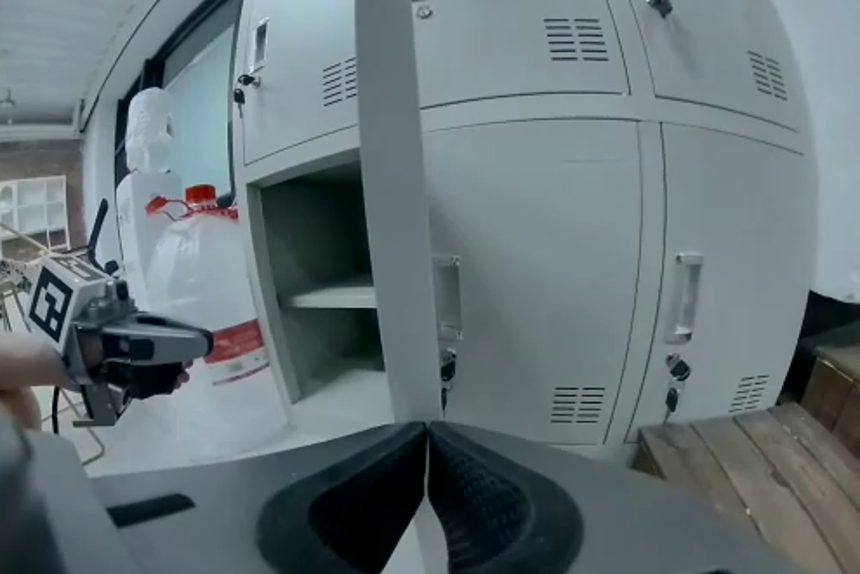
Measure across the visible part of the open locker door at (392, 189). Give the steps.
Real size ~ 2.3 cm
Edges: (364, 192), (425, 187)
Size in pixels = sqrt((425 - 364)**2 + (192 - 187)**2) = 61 px
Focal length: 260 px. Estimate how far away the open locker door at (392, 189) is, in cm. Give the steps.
Distance from the camera = focal length * real size / size in pixels = 260 * 2.3 / 61 = 9.8 cm
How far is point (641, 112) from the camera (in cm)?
20.5
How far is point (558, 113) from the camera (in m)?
0.233
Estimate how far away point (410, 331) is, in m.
0.105
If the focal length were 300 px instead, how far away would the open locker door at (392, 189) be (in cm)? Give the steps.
Distance from the camera = focal length * real size / size in pixels = 300 * 2.3 / 61 = 11.3 cm
